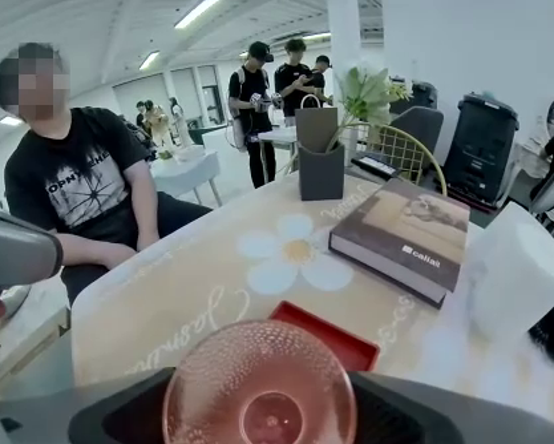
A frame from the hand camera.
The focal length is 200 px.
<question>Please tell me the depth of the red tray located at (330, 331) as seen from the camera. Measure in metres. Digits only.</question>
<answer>0.163</answer>
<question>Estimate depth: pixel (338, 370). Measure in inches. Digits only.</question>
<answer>3.1</answer>
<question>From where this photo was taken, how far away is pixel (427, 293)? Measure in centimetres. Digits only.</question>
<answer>18.7</answer>
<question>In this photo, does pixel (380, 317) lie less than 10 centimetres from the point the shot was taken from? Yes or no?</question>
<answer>no</answer>
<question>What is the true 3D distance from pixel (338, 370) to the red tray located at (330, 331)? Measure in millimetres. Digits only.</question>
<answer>91</answer>
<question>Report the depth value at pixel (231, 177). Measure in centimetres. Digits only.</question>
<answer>298.5</answer>
